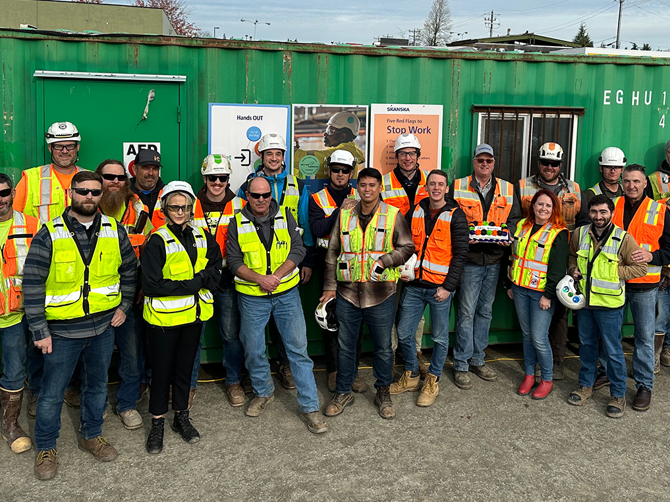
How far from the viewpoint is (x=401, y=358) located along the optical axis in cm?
686

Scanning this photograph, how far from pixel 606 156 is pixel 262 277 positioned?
3505 mm

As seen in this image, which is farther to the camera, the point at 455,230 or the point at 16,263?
the point at 455,230

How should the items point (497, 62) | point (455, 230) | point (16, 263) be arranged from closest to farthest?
1. point (16, 263)
2. point (455, 230)
3. point (497, 62)

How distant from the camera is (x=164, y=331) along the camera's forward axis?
195 inches

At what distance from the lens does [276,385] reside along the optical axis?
637 cm

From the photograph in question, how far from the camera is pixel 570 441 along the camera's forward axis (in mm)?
5204

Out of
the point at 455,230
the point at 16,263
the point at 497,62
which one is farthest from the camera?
the point at 497,62

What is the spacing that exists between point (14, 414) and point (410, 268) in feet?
9.93

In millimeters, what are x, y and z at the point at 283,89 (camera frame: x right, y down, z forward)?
(-450, -1445, 6452)

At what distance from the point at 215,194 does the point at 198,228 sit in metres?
0.58

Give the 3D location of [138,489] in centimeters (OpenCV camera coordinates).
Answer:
(-123, 150, 466)

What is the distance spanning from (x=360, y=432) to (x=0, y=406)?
289cm

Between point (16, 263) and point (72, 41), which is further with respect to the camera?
point (72, 41)

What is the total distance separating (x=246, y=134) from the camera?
253 inches

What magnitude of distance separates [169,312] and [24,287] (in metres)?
0.88

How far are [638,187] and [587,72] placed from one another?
1773 mm

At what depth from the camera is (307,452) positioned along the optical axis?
5113 millimetres

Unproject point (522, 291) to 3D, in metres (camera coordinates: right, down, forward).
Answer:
(1.58, 0.34, 5.92)

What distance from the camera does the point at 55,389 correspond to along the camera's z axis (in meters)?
4.83

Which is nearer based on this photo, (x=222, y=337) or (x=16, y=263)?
(x=16, y=263)

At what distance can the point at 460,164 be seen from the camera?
6851 millimetres

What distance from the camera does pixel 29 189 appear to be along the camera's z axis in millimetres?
5598
